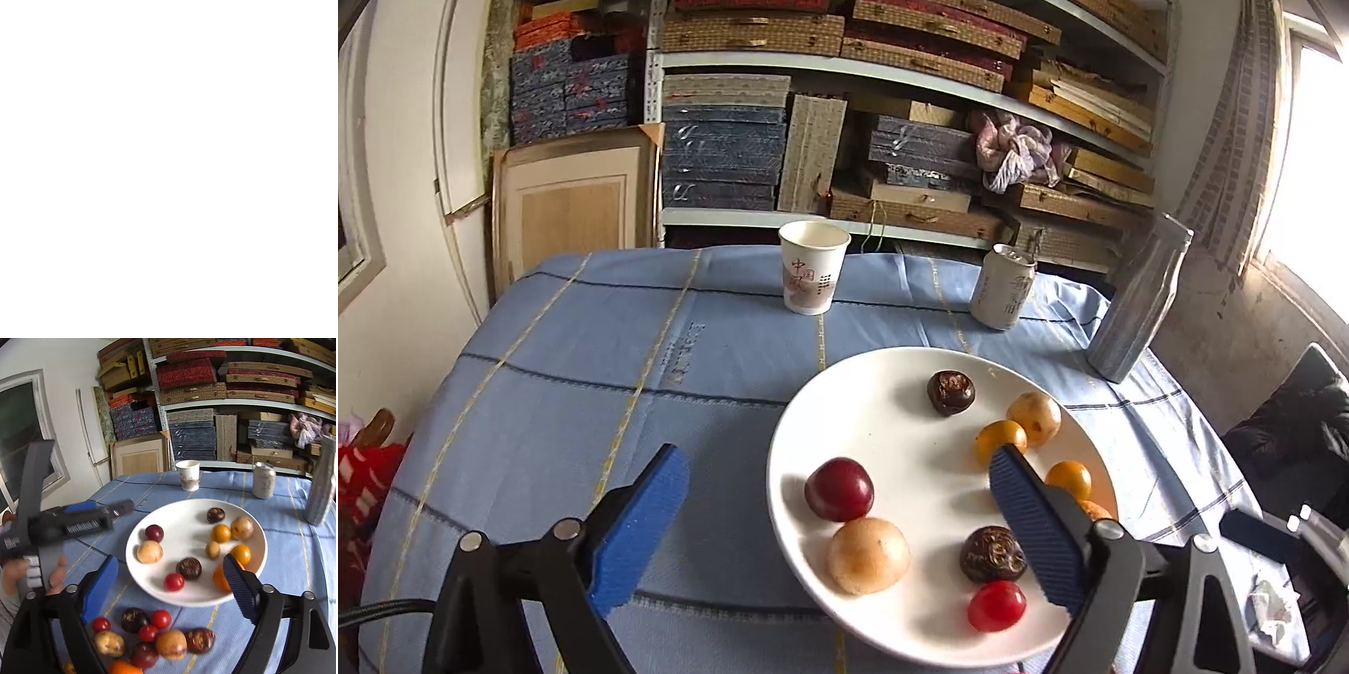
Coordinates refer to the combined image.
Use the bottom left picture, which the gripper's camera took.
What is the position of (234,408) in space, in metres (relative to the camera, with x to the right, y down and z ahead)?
(0.550, -0.819, 1.066)

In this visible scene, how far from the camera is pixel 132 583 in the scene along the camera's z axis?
25.5cm

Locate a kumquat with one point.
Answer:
(220, 533)

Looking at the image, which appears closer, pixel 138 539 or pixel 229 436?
pixel 138 539

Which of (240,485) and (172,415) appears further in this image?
(172,415)

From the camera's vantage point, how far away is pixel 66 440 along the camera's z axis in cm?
111.9

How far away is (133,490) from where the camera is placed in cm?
57.2

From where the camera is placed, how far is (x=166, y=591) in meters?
0.217

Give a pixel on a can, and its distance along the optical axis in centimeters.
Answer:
(264,480), 36.1 centimeters

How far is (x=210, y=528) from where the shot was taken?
0.327 m

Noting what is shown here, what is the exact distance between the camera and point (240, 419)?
109.2 cm

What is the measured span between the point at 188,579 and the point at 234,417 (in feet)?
4.043

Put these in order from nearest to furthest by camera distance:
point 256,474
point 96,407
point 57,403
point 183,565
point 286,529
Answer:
point 183,565 < point 286,529 < point 256,474 < point 57,403 < point 96,407

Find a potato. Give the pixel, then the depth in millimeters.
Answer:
(241, 527), 262 millimeters

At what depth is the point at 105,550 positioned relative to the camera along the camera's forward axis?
338mm

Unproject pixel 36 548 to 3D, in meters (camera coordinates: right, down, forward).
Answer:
(-0.118, 0.035, 0.103)

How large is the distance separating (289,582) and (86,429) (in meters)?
1.685

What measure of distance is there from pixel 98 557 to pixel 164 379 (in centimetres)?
124.7

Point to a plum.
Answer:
(154, 532)

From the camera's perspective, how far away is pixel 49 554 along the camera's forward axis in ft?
0.391

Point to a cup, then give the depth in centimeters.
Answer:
[188, 475], 46.3 centimeters

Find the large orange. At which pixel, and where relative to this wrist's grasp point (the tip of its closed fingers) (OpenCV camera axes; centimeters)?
(219, 578), offset (6.7, 5.6, 6.7)

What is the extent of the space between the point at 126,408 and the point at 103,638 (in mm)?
1705
